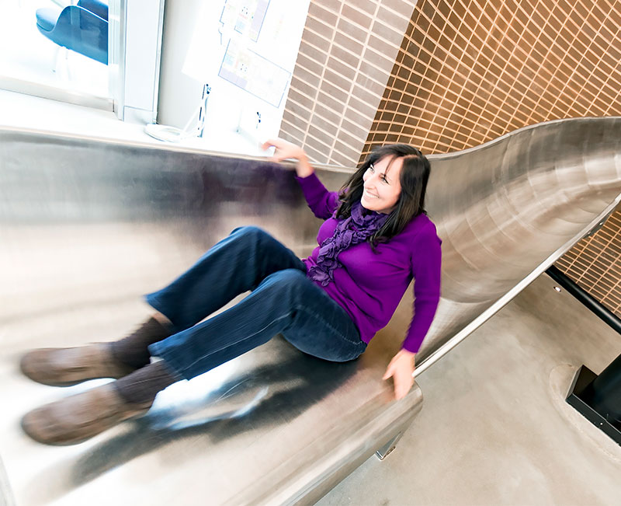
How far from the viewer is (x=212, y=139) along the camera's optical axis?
3.93 m

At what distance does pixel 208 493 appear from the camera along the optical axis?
2.92 ft

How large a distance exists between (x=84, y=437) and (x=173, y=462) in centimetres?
21

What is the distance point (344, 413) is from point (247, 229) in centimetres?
62

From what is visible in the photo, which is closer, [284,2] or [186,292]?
[186,292]

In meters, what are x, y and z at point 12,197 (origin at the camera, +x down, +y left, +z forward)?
(-0.17, 0.91, 1.22)

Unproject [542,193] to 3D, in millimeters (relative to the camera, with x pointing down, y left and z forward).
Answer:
(-473, -1865, 3199)

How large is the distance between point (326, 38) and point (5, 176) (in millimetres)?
1786

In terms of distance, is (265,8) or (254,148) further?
(254,148)

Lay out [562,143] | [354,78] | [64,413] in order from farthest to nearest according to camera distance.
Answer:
[562,143] > [354,78] > [64,413]

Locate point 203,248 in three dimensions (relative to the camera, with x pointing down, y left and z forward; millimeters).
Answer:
(-19, 436, 1630)

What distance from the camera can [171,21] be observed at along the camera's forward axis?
12.0 ft

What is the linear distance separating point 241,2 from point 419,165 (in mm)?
2175

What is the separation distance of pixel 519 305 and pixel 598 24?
97.8 inches

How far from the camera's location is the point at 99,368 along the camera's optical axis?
3.34 feet

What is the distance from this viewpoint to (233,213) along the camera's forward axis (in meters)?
1.70

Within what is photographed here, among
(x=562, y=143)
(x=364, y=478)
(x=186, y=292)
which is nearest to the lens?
(x=186, y=292)

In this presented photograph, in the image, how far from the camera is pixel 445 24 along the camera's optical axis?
2369mm

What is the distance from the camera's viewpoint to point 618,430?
1968 millimetres

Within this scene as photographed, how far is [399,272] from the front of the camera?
1253 mm

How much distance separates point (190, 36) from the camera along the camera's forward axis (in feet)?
11.8

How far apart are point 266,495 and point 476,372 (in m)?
1.54

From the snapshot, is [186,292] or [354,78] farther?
[354,78]
